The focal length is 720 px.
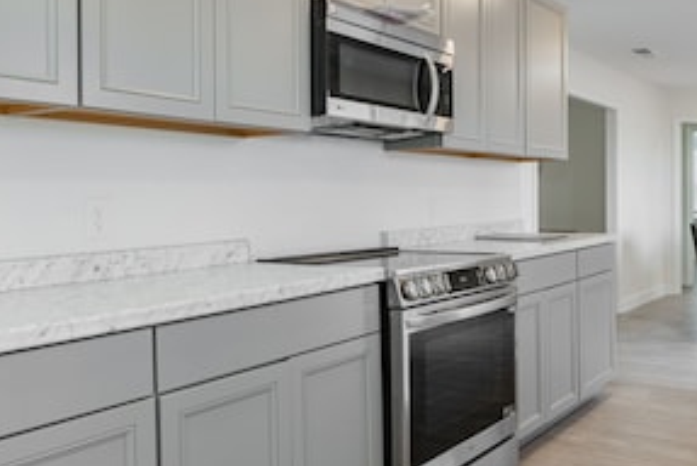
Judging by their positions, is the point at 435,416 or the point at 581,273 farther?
the point at 581,273

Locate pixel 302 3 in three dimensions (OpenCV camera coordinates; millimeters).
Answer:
(-141, -784, 2525)

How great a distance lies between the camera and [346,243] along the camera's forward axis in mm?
3229

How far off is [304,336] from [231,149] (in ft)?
2.97

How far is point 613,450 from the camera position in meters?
3.17

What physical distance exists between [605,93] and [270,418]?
523cm

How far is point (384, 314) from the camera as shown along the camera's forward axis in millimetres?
2390

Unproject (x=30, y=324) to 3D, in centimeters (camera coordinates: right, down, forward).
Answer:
(-59, 17, 157)

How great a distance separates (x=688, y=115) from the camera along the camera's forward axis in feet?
24.7

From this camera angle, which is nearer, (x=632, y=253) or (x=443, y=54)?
(x=443, y=54)

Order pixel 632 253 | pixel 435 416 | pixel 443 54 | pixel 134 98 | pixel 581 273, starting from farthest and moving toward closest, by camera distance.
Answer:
pixel 632 253 > pixel 581 273 > pixel 443 54 > pixel 435 416 > pixel 134 98

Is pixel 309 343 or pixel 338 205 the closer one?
pixel 309 343

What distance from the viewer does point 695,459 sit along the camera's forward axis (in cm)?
297

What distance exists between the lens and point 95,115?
221 cm

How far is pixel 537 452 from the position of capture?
3235 millimetres

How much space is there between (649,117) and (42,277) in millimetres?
6569

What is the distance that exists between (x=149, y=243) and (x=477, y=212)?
2111mm

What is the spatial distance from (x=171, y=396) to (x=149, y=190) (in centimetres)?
89

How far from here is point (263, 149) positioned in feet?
9.35

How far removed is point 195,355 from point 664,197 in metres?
6.98

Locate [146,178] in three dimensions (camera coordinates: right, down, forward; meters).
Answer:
(-0.61, -0.18, 2.50)

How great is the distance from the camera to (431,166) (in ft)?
12.3

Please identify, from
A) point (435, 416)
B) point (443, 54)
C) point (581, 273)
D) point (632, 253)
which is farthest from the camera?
point (632, 253)
